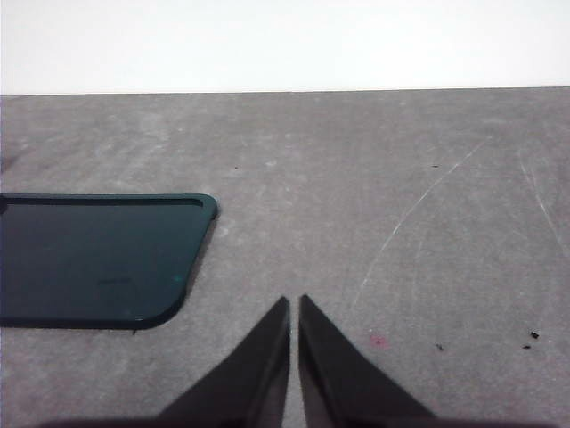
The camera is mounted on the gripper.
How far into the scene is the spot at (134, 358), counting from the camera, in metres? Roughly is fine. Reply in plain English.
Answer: In this image, the depth of the spot at (134, 358) is roughly 0.25 m.
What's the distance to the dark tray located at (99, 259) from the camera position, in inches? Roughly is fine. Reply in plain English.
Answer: The estimated depth of the dark tray located at (99, 259) from the camera is 13 in.
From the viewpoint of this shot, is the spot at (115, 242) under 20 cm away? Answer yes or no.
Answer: no
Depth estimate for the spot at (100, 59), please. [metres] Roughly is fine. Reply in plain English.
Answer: In this image, the depth of the spot at (100, 59) is roughly 0.68 m.
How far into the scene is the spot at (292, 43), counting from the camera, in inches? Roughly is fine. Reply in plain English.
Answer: In camera coordinates, the spot at (292, 43) has a depth of 26 in.
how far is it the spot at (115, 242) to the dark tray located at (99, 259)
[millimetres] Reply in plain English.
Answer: A string stretched from the spot at (115, 242) to the dark tray located at (99, 259) would measure 23 mm.
